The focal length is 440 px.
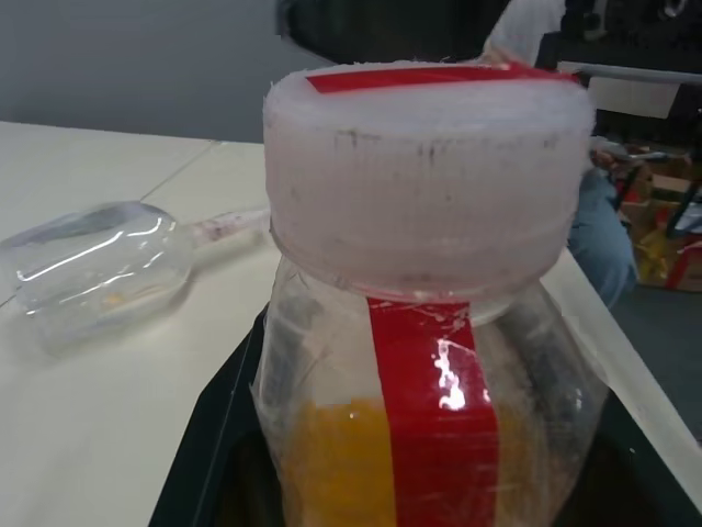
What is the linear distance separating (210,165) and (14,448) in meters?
0.38

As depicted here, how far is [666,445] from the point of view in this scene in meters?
0.21

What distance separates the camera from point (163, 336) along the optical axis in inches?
9.82

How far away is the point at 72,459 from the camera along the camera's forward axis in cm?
18.2

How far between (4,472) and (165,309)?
113mm

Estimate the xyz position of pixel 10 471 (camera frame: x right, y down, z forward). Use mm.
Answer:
(-141, 84, 176)

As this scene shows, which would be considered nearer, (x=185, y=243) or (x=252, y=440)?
(x=252, y=440)

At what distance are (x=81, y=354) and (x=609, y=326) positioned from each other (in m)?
0.32

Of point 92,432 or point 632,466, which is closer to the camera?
point 632,466

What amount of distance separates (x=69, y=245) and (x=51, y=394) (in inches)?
2.96

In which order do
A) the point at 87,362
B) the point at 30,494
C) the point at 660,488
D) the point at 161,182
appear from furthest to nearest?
the point at 161,182, the point at 87,362, the point at 30,494, the point at 660,488

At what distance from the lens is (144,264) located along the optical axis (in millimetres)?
241

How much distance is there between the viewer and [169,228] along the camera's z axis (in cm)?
25.1

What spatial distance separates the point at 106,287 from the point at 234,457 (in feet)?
0.67

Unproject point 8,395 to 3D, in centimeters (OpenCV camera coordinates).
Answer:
(-16.9, 6.2, 20.9)

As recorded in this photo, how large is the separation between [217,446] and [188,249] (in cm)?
22.0

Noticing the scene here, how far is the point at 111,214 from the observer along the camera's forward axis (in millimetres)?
238

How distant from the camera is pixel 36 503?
0.546ft

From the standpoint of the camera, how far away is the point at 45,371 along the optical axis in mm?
223

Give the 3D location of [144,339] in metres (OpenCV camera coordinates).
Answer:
(-0.120, 0.041, 0.247)

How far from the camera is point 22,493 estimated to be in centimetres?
16.9

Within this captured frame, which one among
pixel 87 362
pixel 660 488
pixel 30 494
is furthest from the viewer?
pixel 87 362

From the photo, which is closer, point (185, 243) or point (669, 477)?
point (669, 477)
